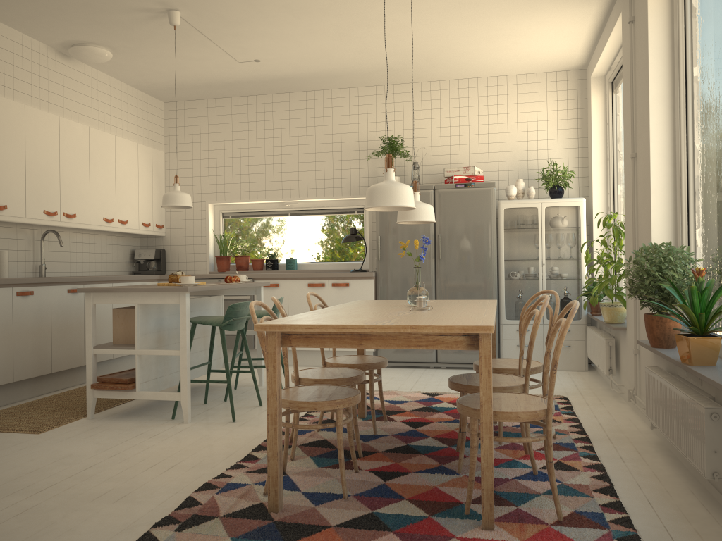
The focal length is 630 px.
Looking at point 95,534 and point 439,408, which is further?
point 439,408

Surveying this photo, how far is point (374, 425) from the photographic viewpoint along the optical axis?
3.56m

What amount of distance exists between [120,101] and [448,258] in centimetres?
365

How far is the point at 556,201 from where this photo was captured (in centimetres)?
575

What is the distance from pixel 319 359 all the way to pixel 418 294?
3.29 m

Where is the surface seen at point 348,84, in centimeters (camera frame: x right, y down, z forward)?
(-13, -190, 653)

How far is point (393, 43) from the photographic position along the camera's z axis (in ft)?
17.6

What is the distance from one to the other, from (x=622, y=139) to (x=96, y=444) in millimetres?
4616

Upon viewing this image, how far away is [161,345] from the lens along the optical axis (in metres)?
4.32

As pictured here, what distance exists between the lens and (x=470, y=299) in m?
5.86

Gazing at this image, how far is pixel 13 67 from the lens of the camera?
16.2 feet

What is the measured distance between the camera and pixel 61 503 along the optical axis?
8.57ft

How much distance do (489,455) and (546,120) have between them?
15.4 ft

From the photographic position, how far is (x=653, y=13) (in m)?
3.62

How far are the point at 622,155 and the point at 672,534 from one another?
12.5ft

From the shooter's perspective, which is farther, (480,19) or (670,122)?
(480,19)

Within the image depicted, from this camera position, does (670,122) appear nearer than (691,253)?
No

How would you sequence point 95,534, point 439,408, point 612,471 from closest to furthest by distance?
point 95,534, point 612,471, point 439,408

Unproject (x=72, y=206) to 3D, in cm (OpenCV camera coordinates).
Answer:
(-257, -53, 557)

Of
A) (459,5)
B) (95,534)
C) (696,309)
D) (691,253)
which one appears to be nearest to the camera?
(95,534)

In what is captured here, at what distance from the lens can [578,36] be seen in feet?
17.3

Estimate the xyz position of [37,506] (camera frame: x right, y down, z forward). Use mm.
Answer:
(-1333, 994, 2578)

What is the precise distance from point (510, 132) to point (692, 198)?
120 inches
